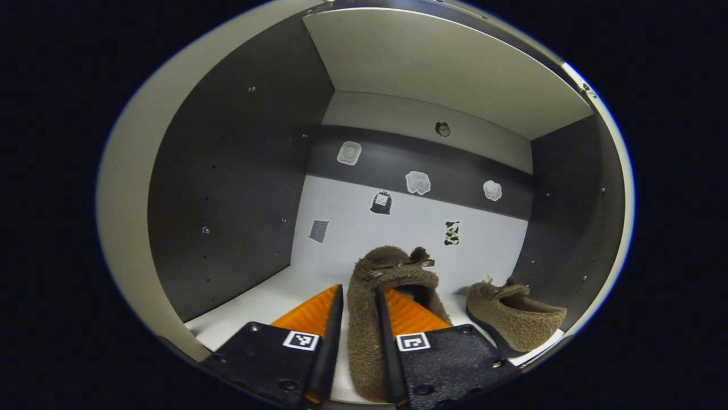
Which one is deeper in the image, the spot at pixel (369, 229) or the spot at pixel (266, 289)?
the spot at pixel (369, 229)
Of the spot at pixel (380, 209) and the spot at pixel (238, 116), which is a longer way from the camera?
the spot at pixel (380, 209)
the depth at the spot at pixel (458, 224)? Answer in mm.
301 mm
The spot at pixel (476, 135) or the spot at pixel (453, 81): which one is farther away from the camera?
the spot at pixel (476, 135)
Determine the distance from the spot at pixel (453, 81) to the spot at pixel (476, 135). Answer in mm.
132 mm
Measure how far the spot at pixel (266, 289) and the spot at pixel (369, 229) are from each other. Answer in mm.
212 mm
Quick check: how far is the spot at pixel (380, 209) from the spot at pixel (458, 224)? Answer in mm.
148 mm
